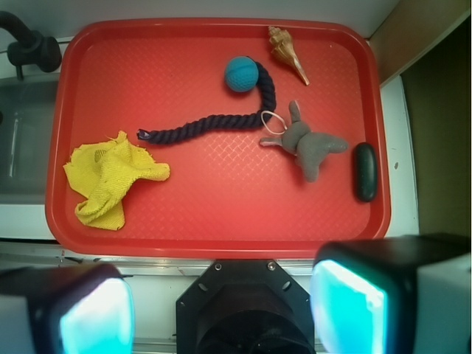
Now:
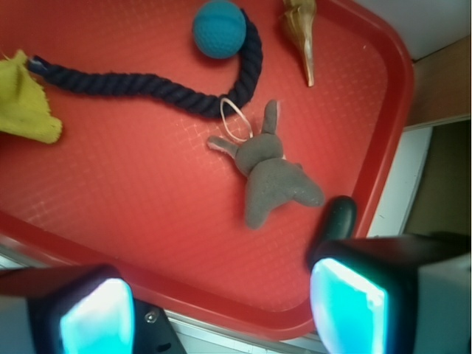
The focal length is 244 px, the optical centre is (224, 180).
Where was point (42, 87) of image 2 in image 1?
[144, 148]
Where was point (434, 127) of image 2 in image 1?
[400, 76]
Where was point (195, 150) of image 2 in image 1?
[254, 151]
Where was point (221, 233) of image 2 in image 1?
[292, 198]
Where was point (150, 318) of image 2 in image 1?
[271, 267]
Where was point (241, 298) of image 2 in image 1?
[323, 237]
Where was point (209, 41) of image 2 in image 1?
[240, 83]
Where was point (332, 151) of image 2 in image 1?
[340, 119]
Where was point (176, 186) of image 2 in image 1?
[251, 178]
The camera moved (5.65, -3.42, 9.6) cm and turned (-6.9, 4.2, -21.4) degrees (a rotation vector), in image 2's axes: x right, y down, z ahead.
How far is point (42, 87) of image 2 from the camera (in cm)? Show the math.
Same point in image 1: (144, 148)
Lens distortion: too large to triangulate
Depth: about 18.5 cm
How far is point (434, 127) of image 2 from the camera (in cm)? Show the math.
Same point in image 1: (400, 76)
Lens distortion: too large to triangulate
Depth: about 22.6 cm
